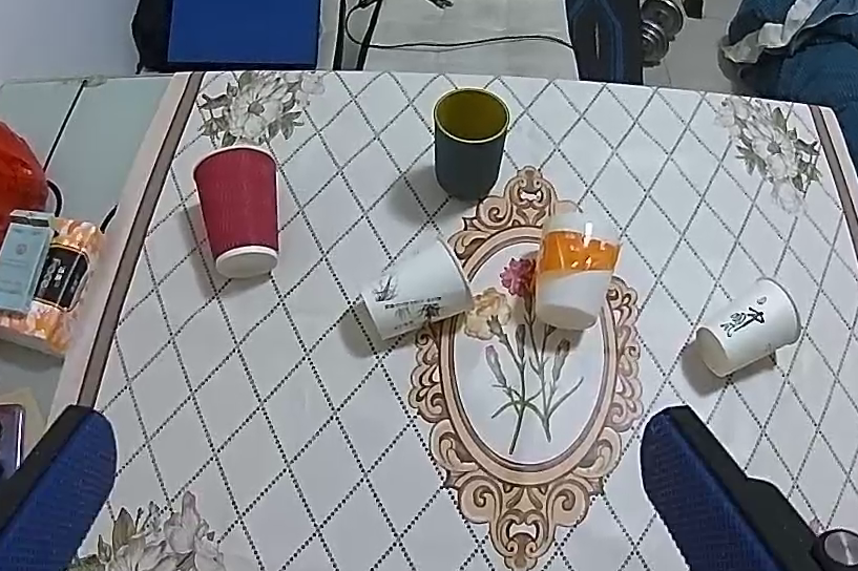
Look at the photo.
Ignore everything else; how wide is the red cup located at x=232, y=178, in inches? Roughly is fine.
It's about 3 in across.
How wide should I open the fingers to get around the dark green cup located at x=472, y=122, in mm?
Looks like 66 mm.
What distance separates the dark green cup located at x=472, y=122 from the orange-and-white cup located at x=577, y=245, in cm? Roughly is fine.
Around 16 cm, point to point.
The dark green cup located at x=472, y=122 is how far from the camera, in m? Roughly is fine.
Depth: 0.63 m.
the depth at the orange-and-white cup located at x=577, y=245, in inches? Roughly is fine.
I'd say 22 in.
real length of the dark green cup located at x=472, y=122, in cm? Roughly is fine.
That's around 12 cm.
